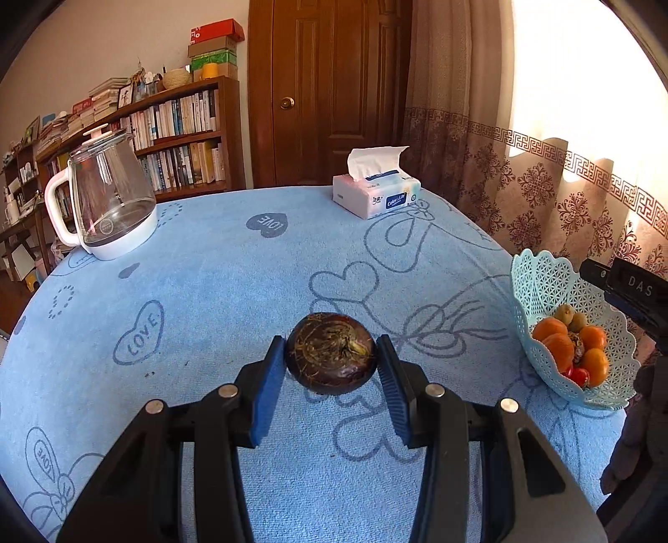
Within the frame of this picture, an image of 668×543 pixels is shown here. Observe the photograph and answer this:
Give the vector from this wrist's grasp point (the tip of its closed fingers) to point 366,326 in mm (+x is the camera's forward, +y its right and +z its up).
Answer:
(91, 32, -9)

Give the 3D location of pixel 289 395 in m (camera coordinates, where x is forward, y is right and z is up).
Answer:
(0.172, -0.030, -0.087)

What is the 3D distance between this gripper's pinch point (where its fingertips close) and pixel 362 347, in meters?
0.028

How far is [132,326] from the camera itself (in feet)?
0.670

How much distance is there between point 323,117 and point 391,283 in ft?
3.927

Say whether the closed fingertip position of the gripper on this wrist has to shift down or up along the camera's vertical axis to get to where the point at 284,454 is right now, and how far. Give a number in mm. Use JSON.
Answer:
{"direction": "down", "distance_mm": 82}

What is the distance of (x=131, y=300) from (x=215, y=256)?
122 millimetres

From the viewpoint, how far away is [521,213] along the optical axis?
0.631m

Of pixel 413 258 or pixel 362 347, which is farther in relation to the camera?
pixel 413 258

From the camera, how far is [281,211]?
0.395 meters

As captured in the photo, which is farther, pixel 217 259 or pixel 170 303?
pixel 217 259

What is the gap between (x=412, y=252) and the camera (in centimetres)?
31.1

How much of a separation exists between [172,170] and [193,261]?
1141mm

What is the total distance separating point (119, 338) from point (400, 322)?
282 mm

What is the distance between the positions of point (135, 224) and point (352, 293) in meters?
0.336

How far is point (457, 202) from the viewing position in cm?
96.3

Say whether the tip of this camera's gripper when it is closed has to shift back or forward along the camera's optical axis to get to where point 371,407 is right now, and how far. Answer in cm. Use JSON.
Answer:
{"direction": "forward", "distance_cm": 3.4}

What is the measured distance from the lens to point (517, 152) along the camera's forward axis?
21.20 inches

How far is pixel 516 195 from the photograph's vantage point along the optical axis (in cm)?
61.1

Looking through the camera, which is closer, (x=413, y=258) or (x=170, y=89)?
(x=413, y=258)

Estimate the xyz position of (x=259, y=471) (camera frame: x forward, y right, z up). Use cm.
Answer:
(12.5, -4.6, -12.5)

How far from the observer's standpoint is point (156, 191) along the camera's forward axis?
1108mm

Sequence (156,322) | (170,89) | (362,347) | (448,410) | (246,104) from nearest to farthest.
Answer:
1. (448,410)
2. (362,347)
3. (156,322)
4. (170,89)
5. (246,104)

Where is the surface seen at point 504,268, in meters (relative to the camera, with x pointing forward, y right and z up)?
(0.289, 0.235, 0.010)

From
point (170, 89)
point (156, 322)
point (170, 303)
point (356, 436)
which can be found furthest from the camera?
point (170, 89)

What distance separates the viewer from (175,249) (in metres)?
0.308

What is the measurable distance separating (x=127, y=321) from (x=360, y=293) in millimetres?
253
